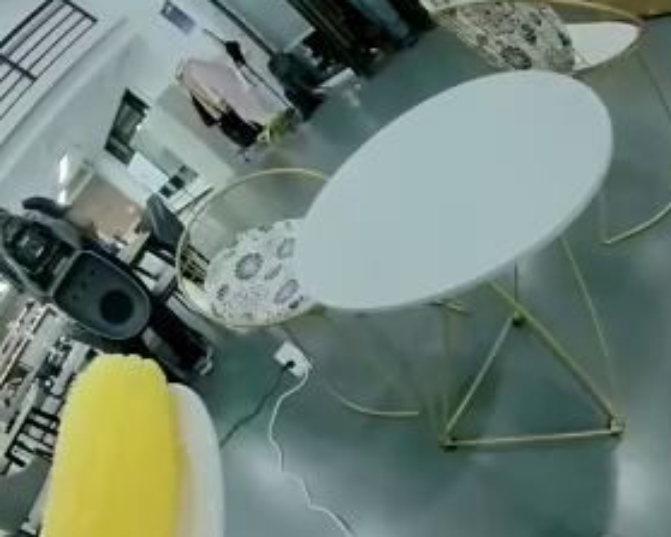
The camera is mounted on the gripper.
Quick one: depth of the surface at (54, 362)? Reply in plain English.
Along the camera's viewing axis, the surface at (54, 362) is 311.2 centimeters out.

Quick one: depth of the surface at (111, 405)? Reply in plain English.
Along the camera's viewing axis, the surface at (111, 405) is 10.6 centimeters out.

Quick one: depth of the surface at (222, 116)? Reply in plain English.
Along the camera's viewing axis, the surface at (222, 116) is 457.3 centimeters out.

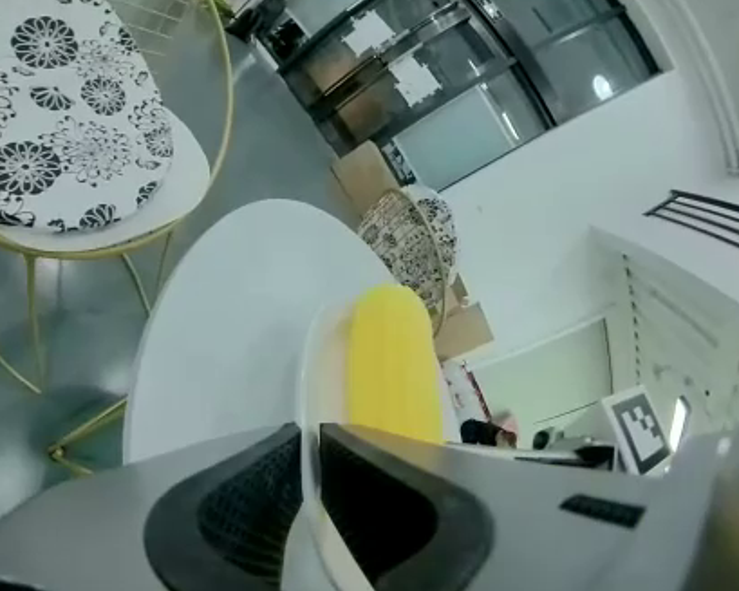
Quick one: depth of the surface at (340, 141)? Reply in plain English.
Along the camera's viewing axis, the surface at (340, 141) is 325.3 centimeters out.

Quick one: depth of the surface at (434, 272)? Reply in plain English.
Along the camera's viewing axis, the surface at (434, 272) is 74.5 centimeters out.

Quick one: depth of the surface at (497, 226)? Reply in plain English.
Along the camera's viewing axis, the surface at (497, 226) is 325.9 centimeters out.

